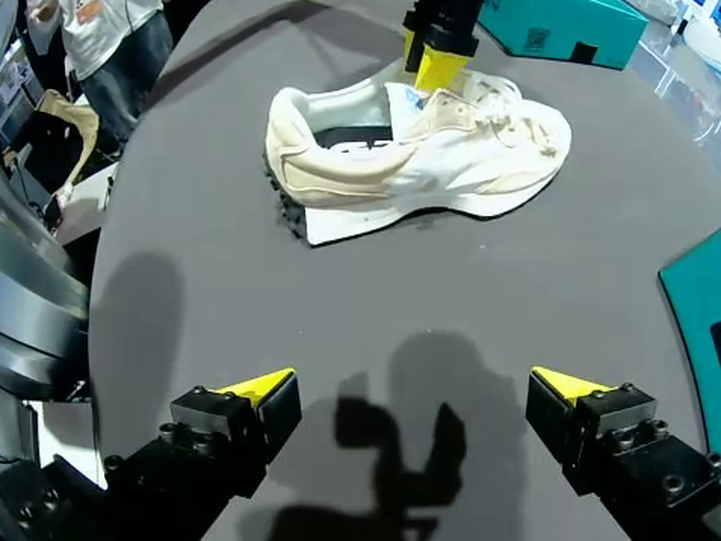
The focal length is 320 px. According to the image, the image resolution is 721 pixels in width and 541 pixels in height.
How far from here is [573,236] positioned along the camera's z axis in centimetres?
25.8

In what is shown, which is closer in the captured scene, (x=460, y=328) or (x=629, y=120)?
(x=460, y=328)

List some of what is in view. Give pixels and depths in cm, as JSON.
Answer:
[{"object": "sneaker", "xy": [437, 160], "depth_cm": 21.8}]

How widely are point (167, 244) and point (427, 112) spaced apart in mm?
273

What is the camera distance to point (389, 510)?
18.6 cm

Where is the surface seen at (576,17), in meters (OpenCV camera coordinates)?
(0.327, -0.413, 0.302)

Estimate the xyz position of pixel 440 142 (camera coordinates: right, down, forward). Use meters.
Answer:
(0.054, -0.090, 0.208)

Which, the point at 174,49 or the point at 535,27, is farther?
the point at 174,49

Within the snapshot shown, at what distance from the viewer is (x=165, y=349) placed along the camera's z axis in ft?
0.802

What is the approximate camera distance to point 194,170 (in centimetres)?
32.4

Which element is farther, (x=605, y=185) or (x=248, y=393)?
(x=605, y=185)

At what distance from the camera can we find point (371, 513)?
0.609 ft

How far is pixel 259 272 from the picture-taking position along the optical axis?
0.876 feet

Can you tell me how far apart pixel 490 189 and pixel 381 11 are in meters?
0.490

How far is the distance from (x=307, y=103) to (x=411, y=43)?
9.1 centimetres

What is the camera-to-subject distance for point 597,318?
0.737ft

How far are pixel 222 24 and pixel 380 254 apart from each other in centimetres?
67.0

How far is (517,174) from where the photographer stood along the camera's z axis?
239 mm
